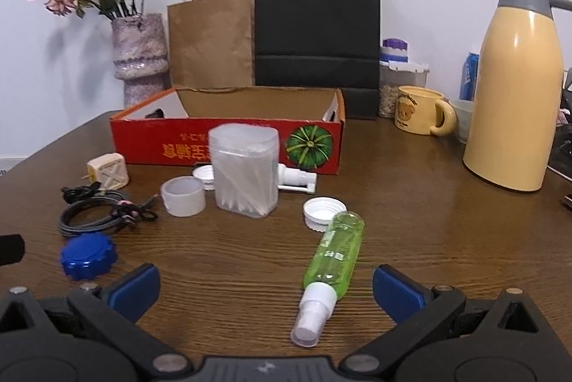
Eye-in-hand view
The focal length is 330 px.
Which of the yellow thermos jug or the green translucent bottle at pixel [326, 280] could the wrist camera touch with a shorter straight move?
the green translucent bottle
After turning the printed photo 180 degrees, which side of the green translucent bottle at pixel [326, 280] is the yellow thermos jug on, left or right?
left
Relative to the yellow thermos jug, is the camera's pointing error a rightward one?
no
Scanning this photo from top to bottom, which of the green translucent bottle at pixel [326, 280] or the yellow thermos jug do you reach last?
the green translucent bottle
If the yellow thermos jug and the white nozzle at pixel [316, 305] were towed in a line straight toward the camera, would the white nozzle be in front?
yes
